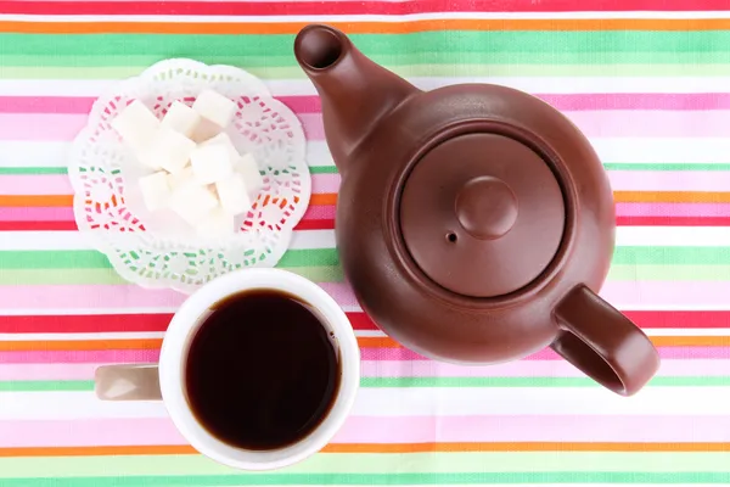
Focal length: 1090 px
(1) Is the teapot lid set back farther from the camera than the white ceramic cup? True or false?
Solution: false
(2) Compute the norm of the vector from the brown teapot at pixel (470, 218) to the white ceramic cup at pixel (177, 362). I need it in mm.
Solution: 158 mm
(3) Could you check which is nearer to the camera, the pile of sugar cubes or the brown teapot?
Solution: the brown teapot
(4) What distance separates the spot at pixel (640, 173) from the camera? I need it in mm.
Solution: 571 mm
(5) Find the depth of the spot at pixel (447, 177). I need it in mm.
Solution: 443 mm
(6) How far does the spot at pixel (351, 128) lie from the point of view of this shot? I need it in mm.
Solution: 479 mm
